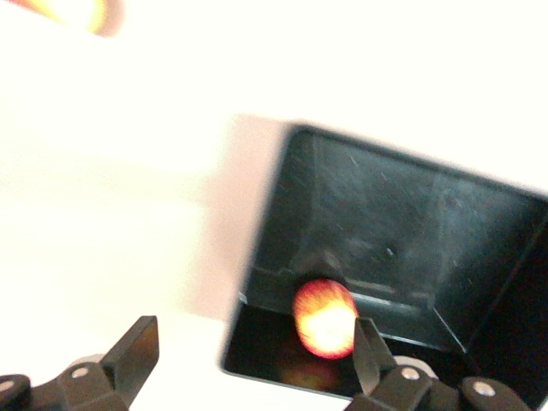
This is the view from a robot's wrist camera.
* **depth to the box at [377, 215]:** 35.6 cm
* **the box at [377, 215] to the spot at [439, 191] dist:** 6.8 cm
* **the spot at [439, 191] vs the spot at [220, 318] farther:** the spot at [220, 318]
